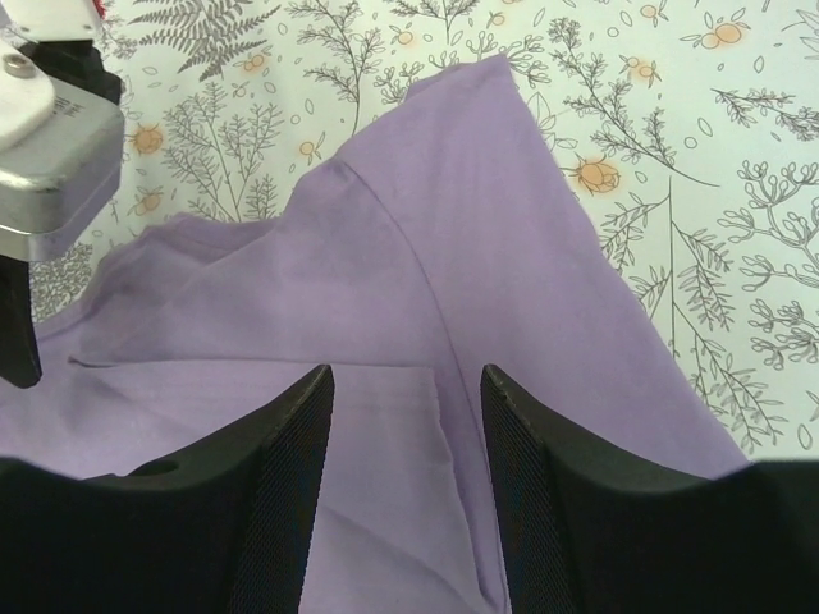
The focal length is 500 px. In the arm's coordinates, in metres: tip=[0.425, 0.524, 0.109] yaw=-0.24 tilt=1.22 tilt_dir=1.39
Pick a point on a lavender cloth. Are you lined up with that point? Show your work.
Lavender cloth: at (437, 250)
Spot straight below the gripper: (437, 417)
Gap right in the picture ≈ 0.002 m
Gap up in the picture ≈ 0.082 m
Picture right, in the arm's axes = (cos(yaw), sin(yaw)) = (cos(-0.24), sin(-0.24)) = (0.971, -0.238)
Picture up, in the arm's axes = (-sin(yaw), cos(yaw)) = (0.238, 0.971)
Move = gap right × picture right + gap up × picture up = 0.002 × (0.971, -0.238) + 0.082 × (0.238, 0.971) = (0.021, 0.079) m
Target = tip + move = (0.425, 0.524) + (0.021, 0.079) = (0.446, 0.603) m
Distance to move = √(0.021² + 0.079²) = 0.082 m
Lined up (within 0.02 m)? 0.082 ≥ 0.02, so no
